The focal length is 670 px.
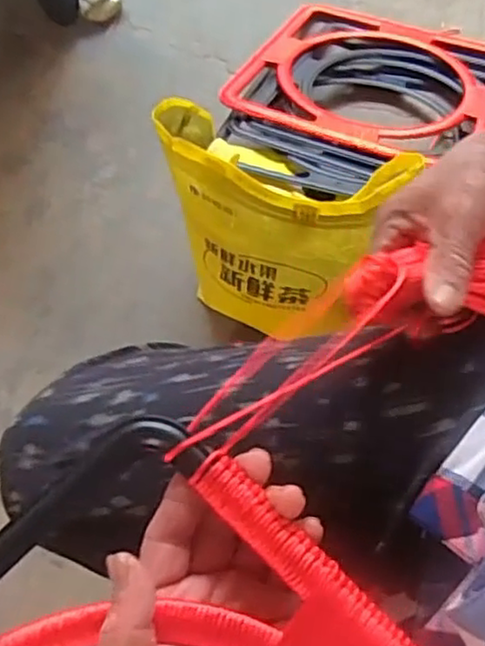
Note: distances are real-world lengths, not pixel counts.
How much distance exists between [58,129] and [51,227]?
0.17m

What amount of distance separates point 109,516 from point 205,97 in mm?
726

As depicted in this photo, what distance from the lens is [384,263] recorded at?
35.1cm

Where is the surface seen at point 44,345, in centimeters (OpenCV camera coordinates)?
(-23.4, 2.8, 86.2)

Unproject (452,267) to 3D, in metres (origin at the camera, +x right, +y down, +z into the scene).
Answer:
(0.113, -0.030, 0.345)

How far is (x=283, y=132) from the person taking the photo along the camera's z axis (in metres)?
0.81

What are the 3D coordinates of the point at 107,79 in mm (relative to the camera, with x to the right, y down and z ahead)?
(-189, -356, 1022)

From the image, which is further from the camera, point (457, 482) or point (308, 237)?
point (308, 237)

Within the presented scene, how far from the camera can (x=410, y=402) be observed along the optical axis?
1.212 ft

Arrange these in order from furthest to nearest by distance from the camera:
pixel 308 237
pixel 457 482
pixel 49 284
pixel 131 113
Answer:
pixel 131 113 → pixel 49 284 → pixel 308 237 → pixel 457 482

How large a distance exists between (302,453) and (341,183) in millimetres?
456

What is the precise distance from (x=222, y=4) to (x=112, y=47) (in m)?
0.22

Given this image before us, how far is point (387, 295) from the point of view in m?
0.35

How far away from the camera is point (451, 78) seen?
92.8 centimetres

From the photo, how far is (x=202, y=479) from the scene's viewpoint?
1.053 ft

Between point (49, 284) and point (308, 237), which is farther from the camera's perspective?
point (49, 284)

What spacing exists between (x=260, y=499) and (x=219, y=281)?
47.1 centimetres

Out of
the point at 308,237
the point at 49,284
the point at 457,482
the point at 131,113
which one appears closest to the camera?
the point at 457,482

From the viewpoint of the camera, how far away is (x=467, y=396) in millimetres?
356

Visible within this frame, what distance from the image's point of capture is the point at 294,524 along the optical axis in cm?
31.3

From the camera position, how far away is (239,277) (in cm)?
73.2

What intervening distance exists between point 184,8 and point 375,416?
3.218ft
